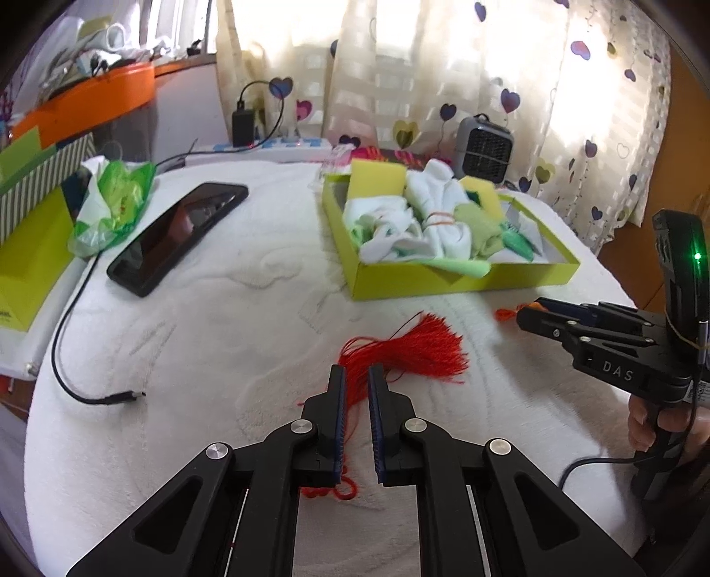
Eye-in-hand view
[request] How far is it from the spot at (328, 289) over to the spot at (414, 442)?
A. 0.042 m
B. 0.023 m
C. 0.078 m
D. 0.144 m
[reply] D
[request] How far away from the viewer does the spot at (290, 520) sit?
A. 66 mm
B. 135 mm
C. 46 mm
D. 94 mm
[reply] C
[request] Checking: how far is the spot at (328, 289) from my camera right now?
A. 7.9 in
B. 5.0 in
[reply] A
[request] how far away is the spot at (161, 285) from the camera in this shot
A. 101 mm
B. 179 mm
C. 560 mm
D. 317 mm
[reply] B
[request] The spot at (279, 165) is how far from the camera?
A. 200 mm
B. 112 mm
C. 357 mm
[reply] C
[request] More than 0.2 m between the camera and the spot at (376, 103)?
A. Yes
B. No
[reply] A
